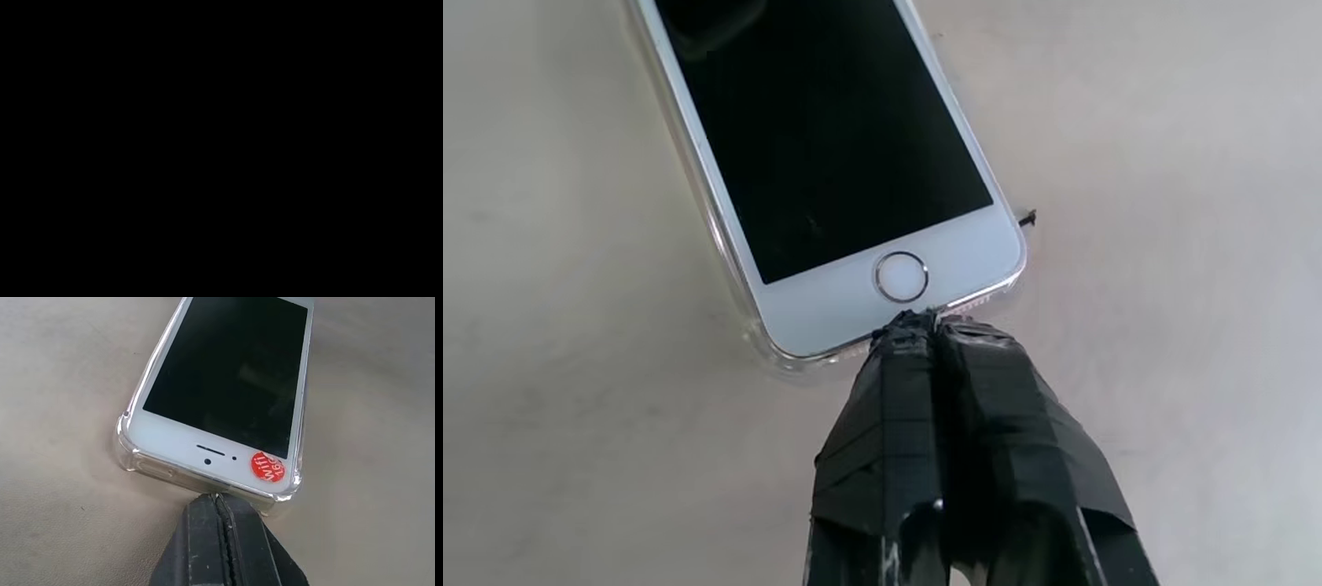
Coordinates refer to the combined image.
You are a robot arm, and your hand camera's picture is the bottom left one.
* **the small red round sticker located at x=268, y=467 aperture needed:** 1.2 cm.
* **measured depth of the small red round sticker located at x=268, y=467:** 10.6 cm.
